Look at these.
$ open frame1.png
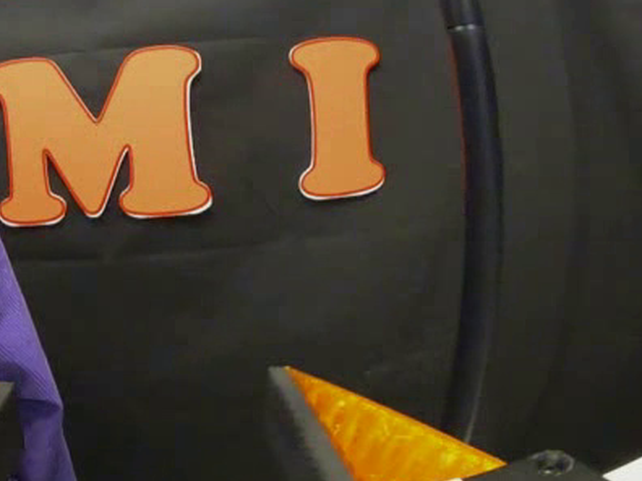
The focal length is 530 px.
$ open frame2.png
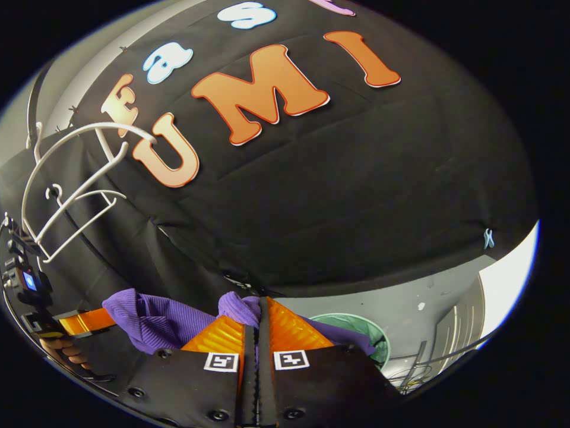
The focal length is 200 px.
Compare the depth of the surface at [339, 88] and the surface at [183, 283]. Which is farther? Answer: The surface at [183, 283].
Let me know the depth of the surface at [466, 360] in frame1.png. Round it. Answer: About 0.25 m.
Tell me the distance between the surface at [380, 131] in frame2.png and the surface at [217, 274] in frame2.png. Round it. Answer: About 1.05 m.
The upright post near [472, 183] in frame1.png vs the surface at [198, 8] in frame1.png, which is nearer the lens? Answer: The upright post near [472, 183] in frame1.png.
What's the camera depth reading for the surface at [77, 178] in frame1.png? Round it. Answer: About 0.76 m.
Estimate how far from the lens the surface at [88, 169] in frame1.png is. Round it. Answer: About 0.76 m.
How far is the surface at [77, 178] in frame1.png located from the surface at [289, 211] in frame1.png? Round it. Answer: About 0.36 m.
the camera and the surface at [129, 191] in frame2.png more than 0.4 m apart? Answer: Yes.
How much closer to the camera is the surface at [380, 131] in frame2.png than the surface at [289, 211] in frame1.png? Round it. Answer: 0.36 m.
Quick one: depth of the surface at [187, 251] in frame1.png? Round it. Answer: About 0.83 m.
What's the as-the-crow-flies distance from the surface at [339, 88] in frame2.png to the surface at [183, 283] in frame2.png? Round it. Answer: About 1.21 m.
